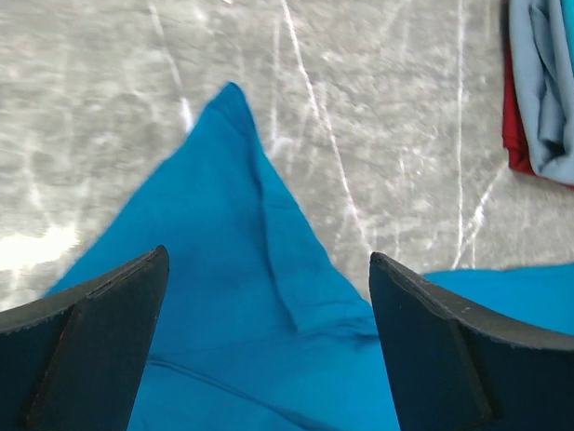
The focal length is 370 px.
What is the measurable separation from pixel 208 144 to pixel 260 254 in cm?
7.8

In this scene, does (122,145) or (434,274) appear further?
(434,274)

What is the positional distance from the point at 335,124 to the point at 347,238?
0.292 feet

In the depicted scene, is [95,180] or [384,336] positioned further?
[95,180]

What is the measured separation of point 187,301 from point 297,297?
7.4 centimetres

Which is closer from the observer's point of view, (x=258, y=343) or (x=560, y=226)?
(x=258, y=343)

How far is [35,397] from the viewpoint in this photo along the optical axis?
0.230ft

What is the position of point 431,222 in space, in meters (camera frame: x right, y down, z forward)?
(0.127, 0.006, 0.323)

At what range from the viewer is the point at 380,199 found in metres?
0.297

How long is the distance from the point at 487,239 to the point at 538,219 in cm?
9.5

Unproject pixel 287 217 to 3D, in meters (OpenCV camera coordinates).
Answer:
(0.000, 0.001, 0.252)

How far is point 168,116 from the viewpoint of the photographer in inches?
8.84

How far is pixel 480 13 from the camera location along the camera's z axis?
1.276 ft

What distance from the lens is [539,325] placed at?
0.381m

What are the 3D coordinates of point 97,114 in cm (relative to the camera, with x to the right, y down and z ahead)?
(-10.9, -5.8, 20.5)

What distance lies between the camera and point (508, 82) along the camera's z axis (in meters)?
0.394

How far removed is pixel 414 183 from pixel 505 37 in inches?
9.27

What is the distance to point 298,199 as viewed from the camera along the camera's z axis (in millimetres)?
262

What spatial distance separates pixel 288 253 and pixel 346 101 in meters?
0.133

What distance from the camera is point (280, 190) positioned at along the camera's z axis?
252mm

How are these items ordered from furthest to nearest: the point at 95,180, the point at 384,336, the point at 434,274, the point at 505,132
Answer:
the point at 505,132
the point at 434,274
the point at 95,180
the point at 384,336

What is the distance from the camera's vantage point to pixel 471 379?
0.069 meters

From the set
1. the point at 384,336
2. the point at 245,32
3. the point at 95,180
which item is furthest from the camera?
the point at 245,32
